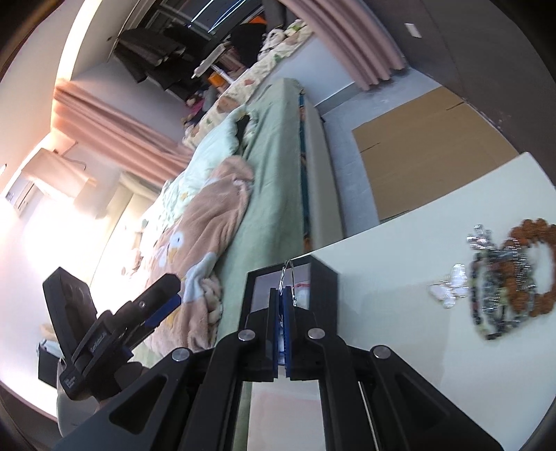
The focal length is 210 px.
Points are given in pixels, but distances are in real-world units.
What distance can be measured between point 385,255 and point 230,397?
225 millimetres

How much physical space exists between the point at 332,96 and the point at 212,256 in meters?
1.55

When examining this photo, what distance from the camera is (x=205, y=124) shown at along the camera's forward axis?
1.64 m

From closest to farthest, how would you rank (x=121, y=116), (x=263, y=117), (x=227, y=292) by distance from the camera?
(x=227, y=292) → (x=263, y=117) → (x=121, y=116)

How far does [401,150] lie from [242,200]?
77.4cm

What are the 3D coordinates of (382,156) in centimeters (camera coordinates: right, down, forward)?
(49.8, -38.5, 87.8)

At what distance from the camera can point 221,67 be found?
174.1 cm

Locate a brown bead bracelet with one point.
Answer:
(532, 267)

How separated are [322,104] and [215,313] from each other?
64.63 inches

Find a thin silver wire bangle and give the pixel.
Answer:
[289, 274]

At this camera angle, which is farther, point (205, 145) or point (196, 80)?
point (196, 80)

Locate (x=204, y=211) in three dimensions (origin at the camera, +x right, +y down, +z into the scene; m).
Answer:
(-0.201, -0.073, 0.561)

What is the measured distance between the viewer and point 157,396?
5.0 cm

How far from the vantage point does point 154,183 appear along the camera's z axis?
2.13m

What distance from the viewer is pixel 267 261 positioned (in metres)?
0.40

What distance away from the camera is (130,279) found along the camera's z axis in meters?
1.41

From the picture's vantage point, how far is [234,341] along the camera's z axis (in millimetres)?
76

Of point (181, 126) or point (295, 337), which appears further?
point (181, 126)

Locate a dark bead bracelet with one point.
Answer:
(487, 298)

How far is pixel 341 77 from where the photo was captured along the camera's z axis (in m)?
1.21
